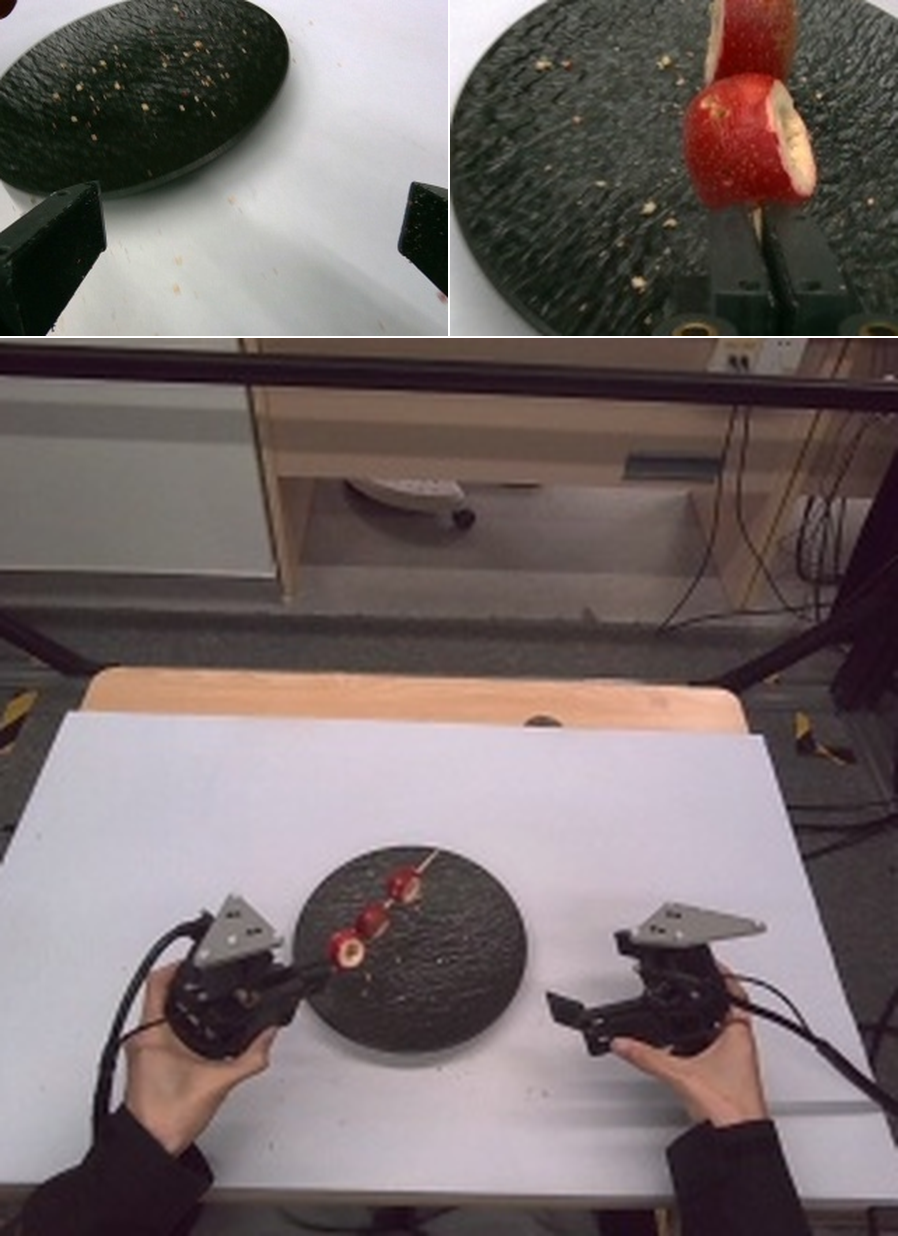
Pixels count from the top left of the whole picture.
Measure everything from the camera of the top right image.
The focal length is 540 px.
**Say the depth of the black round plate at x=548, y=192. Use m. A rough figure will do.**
It's about 0.19 m away.

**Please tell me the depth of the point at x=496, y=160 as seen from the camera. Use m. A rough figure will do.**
The depth is 0.19 m.

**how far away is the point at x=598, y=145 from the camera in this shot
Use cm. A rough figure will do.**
About 21 cm.

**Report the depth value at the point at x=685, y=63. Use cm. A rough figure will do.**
24 cm.

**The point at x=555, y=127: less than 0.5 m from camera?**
Yes.

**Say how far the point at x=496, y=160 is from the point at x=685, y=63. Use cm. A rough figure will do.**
About 9 cm, straight-line.

